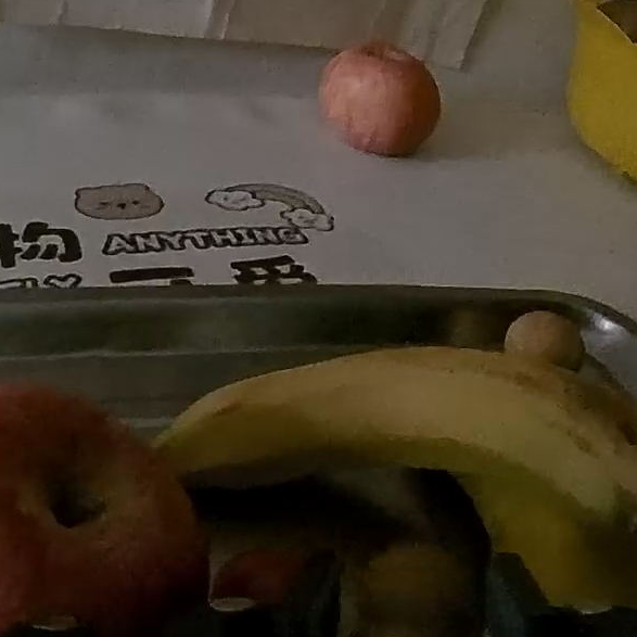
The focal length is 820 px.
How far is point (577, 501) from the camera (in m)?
0.171
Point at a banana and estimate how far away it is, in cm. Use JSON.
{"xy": [431, 407], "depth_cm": 19.8}
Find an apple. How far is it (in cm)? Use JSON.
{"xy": [14, 505], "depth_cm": 12.9}
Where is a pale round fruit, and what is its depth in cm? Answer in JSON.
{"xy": [539, 329], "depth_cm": 29.5}
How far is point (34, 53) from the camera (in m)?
0.388
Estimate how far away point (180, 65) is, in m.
0.435
